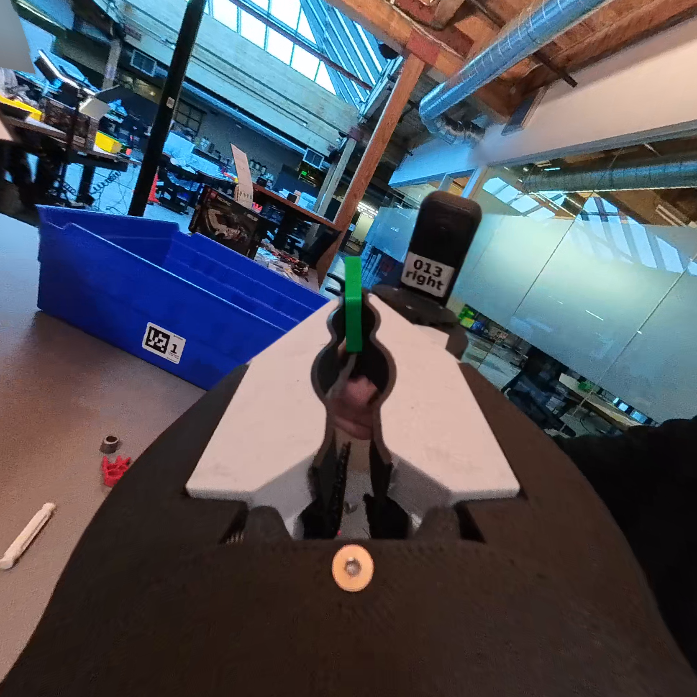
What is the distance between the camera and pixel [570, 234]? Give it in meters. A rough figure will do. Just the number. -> 2.4
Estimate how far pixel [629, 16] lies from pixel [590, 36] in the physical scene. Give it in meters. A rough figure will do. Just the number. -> 0.4
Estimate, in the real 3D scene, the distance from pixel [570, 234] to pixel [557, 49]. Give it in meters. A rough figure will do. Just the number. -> 2.1
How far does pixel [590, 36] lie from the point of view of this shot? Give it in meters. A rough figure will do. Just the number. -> 2.8
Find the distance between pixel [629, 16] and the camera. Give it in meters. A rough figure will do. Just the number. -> 2.4
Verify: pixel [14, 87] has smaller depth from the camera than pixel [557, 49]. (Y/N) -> Y
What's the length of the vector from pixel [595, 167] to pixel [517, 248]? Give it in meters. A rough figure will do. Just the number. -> 1.2
